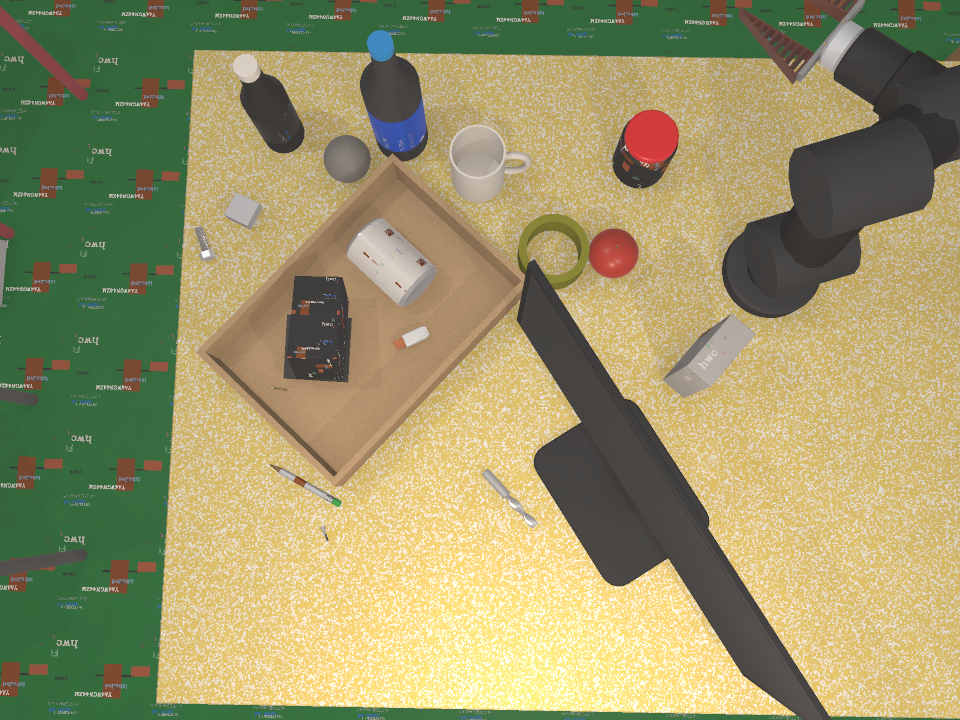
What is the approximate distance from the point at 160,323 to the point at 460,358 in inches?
46.87

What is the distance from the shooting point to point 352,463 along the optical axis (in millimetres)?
1269

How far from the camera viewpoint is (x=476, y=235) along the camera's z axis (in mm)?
1308

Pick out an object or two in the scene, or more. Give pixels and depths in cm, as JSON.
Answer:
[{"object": "pencil", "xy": [307, 486], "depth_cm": 133.1}, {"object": "ball", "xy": [347, 158], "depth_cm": 133.3}]

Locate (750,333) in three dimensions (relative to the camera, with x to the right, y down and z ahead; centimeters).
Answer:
(33.7, -3.3, 119.6)

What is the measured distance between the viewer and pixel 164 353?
2257 mm

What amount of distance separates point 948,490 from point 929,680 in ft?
0.849

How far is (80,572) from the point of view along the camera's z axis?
219.3 cm

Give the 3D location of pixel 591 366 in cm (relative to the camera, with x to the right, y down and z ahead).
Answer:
(11.0, 0.6, 94.9)

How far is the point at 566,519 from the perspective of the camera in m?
1.325

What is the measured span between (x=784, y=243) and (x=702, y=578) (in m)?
0.421

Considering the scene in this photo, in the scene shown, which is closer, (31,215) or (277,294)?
(277,294)

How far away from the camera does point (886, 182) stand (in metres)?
0.978

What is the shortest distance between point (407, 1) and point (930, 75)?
1.588 m

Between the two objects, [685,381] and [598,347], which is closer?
[685,381]

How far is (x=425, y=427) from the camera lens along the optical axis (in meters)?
1.350

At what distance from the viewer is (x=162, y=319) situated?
2.267m

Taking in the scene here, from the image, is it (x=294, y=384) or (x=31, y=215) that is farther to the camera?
(x=31, y=215)
